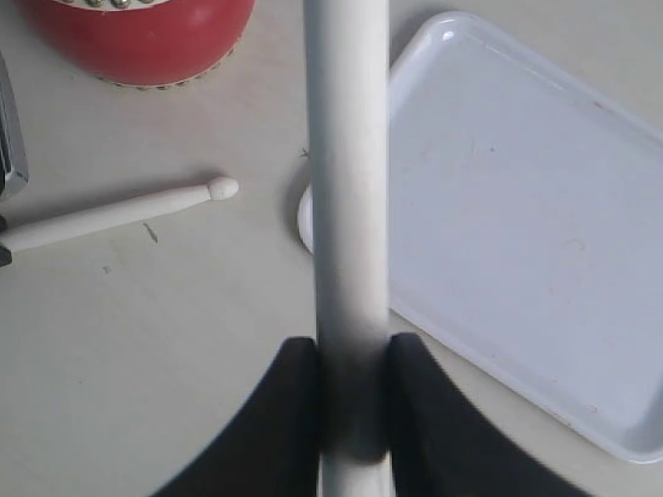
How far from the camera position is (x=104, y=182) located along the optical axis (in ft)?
1.197

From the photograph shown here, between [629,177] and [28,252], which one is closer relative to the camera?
[28,252]

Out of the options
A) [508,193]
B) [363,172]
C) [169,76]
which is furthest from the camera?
[508,193]

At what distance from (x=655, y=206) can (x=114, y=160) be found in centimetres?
34.4

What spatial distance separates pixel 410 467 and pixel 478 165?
332 millimetres

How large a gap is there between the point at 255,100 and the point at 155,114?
6.3 centimetres

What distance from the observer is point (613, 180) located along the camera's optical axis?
1.284ft

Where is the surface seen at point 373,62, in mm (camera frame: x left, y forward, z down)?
(-7, 93, -29)

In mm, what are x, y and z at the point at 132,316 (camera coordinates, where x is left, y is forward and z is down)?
(115, 353, 39)

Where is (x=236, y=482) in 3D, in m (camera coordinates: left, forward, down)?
(0.011, 0.072, 0.027)

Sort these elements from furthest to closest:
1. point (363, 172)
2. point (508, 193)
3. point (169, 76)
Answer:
point (508, 193), point (169, 76), point (363, 172)

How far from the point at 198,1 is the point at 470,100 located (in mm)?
187

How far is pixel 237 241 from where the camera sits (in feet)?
1.202

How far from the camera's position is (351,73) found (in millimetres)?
93

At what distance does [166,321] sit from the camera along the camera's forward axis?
355 mm

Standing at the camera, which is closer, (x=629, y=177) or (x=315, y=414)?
(x=315, y=414)

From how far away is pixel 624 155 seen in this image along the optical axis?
1.295ft

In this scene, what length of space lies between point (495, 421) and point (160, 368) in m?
0.197

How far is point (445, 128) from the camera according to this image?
38.8 centimetres

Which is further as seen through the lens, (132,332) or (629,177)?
(629,177)

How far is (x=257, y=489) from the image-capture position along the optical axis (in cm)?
7.0

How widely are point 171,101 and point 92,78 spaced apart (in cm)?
5.0

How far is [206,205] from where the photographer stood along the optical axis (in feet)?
1.209
